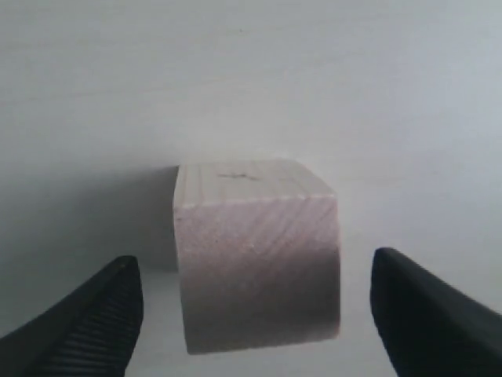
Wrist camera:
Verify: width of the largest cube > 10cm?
no
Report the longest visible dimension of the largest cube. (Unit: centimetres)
about 6.7cm
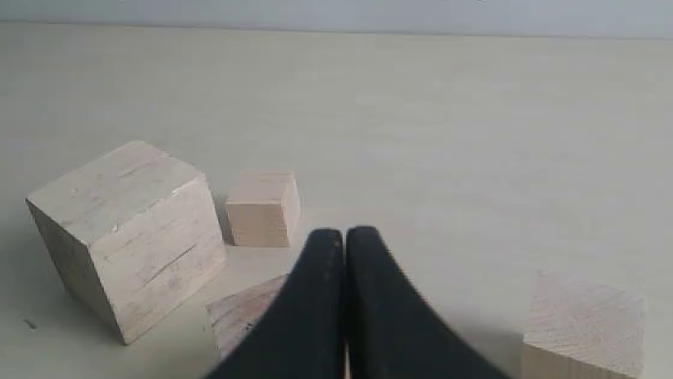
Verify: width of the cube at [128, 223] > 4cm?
yes
